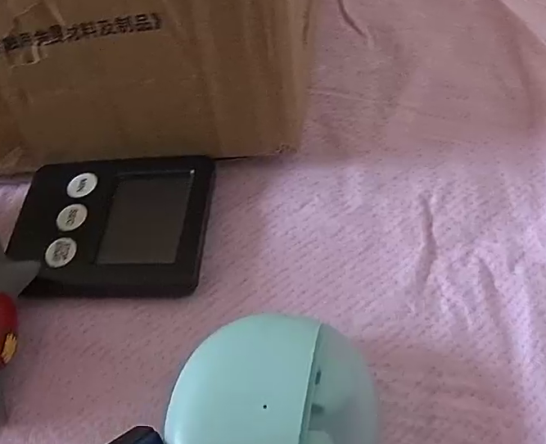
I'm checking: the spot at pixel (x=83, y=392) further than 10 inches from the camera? no
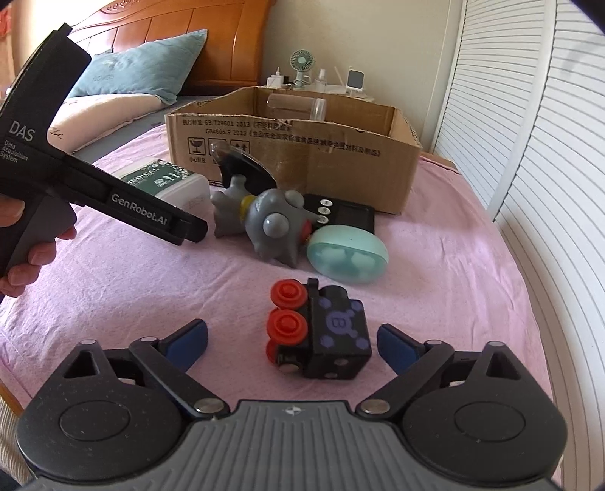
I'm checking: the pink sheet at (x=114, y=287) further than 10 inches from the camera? no
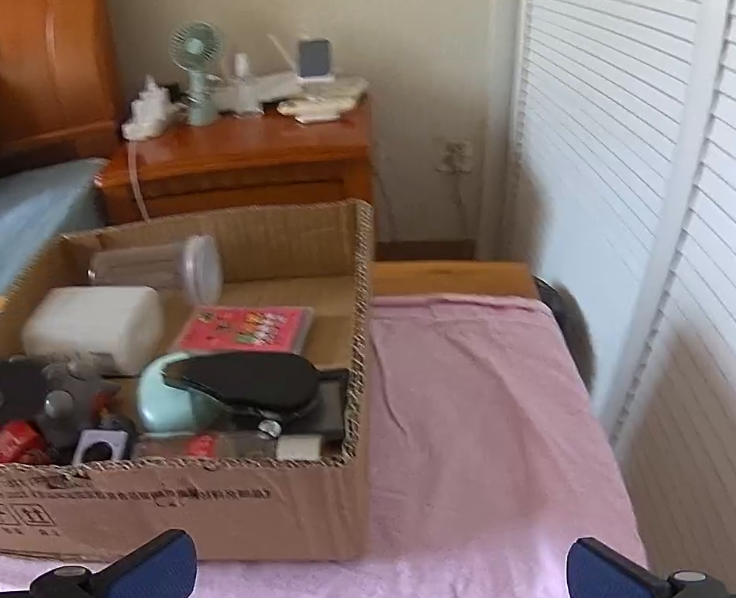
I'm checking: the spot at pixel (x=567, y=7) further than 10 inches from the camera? yes
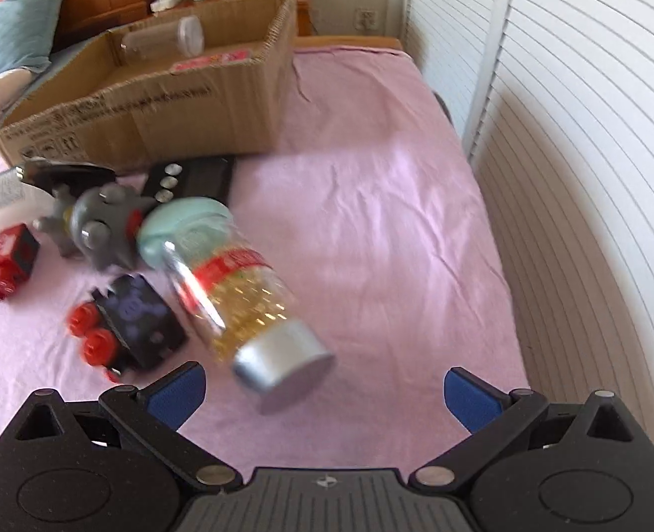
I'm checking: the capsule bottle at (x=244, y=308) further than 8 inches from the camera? no
